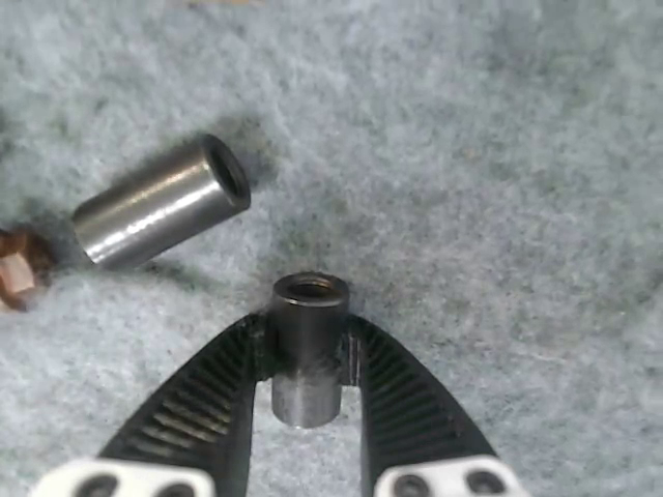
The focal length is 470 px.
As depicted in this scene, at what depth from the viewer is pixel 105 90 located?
103mm

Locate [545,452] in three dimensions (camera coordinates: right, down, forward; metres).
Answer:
(0.056, 0.057, 0.130)

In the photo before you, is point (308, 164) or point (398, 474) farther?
point (308, 164)

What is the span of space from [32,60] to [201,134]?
39mm

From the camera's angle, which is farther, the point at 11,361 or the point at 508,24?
the point at 11,361

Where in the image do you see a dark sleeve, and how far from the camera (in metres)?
[307,299], 0.104 metres

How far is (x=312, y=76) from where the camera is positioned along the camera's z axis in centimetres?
10.1

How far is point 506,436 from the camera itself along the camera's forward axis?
129mm

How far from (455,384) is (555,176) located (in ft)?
0.19

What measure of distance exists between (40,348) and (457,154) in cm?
11.8

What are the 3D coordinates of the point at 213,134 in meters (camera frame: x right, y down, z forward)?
(-0.029, -0.026, 0.105)

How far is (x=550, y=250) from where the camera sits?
11.2 cm

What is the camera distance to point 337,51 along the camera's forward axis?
0.325ft

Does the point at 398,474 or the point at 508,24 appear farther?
the point at 508,24

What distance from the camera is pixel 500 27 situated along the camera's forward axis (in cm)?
9.7

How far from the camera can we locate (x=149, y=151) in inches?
4.21

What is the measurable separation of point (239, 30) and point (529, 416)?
12.0 centimetres

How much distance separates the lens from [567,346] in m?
0.12
